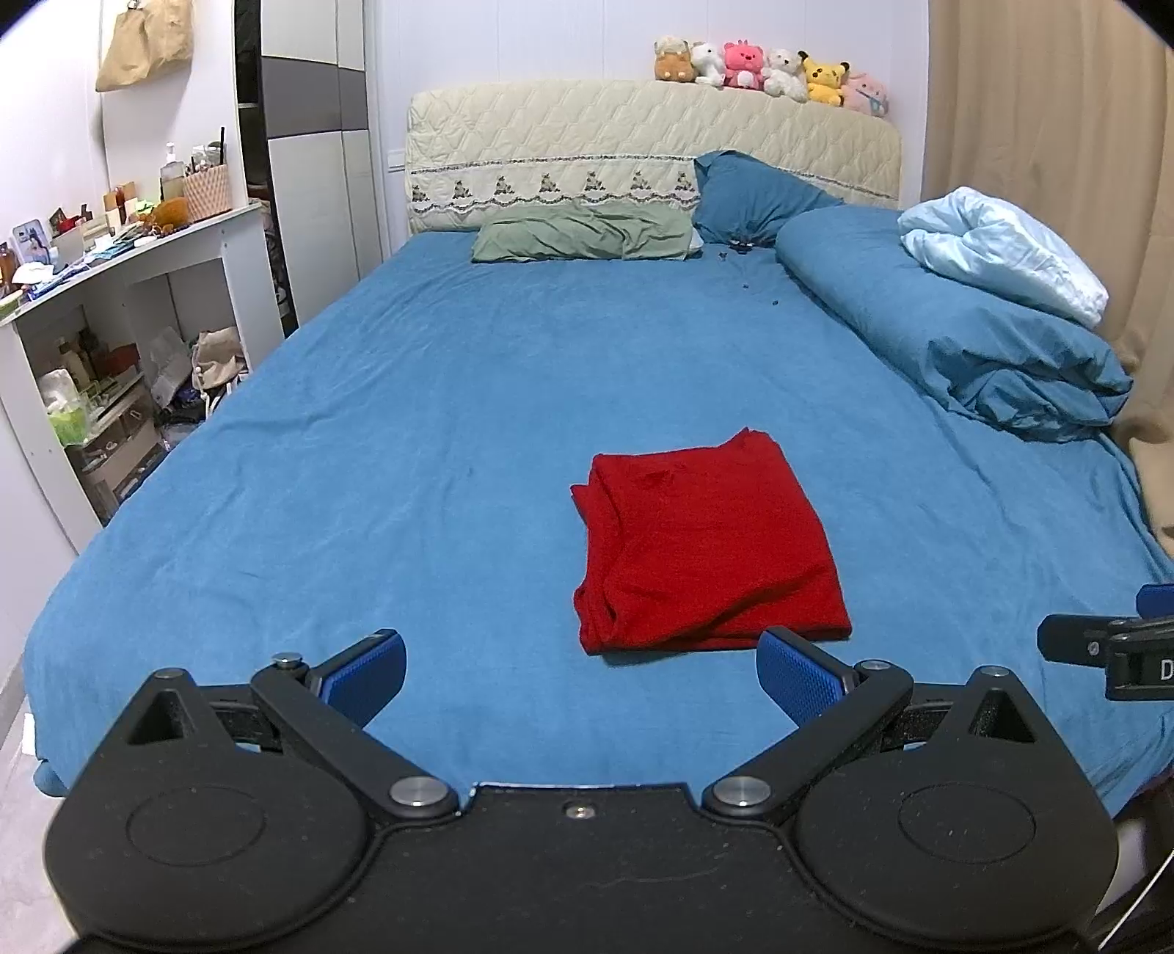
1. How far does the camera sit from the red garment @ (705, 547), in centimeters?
47.6 centimeters
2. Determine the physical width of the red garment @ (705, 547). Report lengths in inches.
8.9 inches
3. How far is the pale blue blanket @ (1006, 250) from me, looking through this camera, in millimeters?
625 millimeters
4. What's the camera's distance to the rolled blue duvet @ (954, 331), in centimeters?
67.6 centimeters
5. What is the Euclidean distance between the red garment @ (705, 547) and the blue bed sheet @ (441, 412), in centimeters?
43.5 centimeters
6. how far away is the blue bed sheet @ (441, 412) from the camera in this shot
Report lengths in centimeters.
73.4 centimeters
